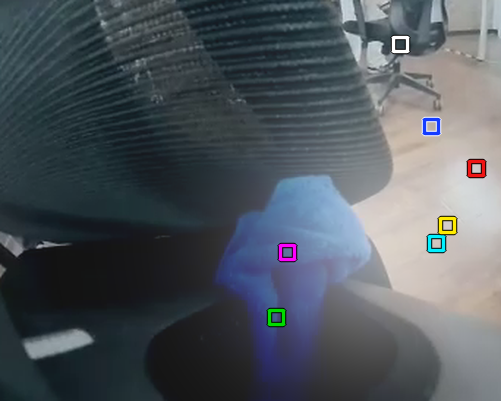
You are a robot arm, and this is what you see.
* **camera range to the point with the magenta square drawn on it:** 8.3 centimeters
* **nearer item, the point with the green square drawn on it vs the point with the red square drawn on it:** the point with the green square drawn on it
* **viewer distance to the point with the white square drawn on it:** 75.9 centimeters
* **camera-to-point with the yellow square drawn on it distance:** 55.9 centimeters
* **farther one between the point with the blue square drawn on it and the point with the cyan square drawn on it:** the point with the blue square drawn on it
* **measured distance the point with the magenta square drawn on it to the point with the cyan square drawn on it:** 73.8 centimeters
